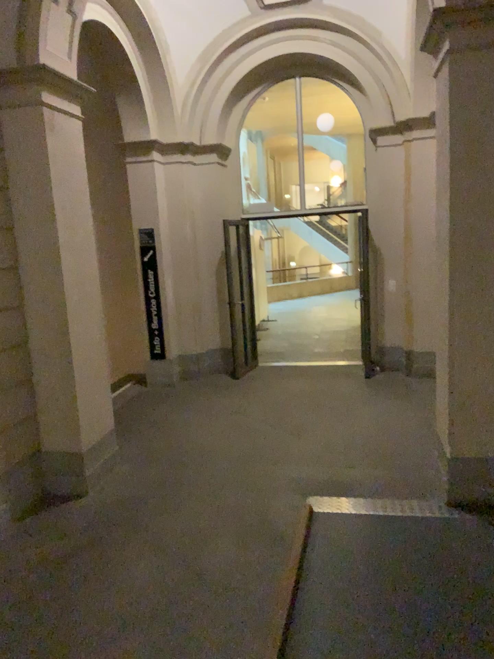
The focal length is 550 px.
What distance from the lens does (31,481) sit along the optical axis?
4.02 metres

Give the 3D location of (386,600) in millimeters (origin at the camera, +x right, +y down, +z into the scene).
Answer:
(662, 1307, 2639)

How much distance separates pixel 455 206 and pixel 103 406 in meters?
3.14

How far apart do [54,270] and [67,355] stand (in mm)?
638

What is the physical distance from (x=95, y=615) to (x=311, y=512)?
133cm

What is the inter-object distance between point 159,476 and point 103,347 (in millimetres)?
1175

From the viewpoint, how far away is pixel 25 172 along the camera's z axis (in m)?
3.98

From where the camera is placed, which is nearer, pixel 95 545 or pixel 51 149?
pixel 95 545

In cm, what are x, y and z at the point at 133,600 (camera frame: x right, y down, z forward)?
(-61, 146, 294)

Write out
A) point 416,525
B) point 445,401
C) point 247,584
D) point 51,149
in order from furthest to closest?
point 51,149
point 445,401
point 416,525
point 247,584

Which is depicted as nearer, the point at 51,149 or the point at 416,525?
the point at 416,525

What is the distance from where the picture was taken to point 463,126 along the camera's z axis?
3346mm

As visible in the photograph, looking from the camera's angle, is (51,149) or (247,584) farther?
(51,149)

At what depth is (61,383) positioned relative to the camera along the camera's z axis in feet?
13.6

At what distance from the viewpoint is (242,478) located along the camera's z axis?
4.32 metres

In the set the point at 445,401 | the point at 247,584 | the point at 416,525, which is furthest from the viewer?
the point at 445,401

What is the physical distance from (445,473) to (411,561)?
3.27ft

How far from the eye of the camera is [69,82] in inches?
158

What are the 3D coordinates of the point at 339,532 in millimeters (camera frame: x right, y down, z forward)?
(559, 1253, 3355)

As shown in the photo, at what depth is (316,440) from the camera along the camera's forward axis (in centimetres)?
498

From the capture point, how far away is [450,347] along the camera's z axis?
3590 millimetres

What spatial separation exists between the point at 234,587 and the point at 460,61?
3.32m

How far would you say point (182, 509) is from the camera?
388 centimetres
